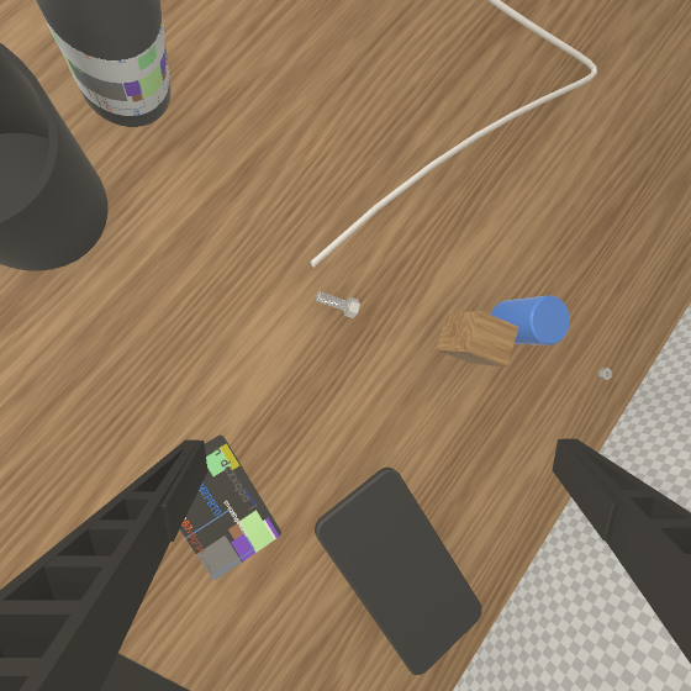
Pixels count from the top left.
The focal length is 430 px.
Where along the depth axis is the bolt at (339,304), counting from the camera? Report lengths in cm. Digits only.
31
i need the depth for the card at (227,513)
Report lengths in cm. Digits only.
30
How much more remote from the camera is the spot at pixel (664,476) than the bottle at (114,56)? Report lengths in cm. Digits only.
37
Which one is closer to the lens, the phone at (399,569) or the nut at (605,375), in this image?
phone
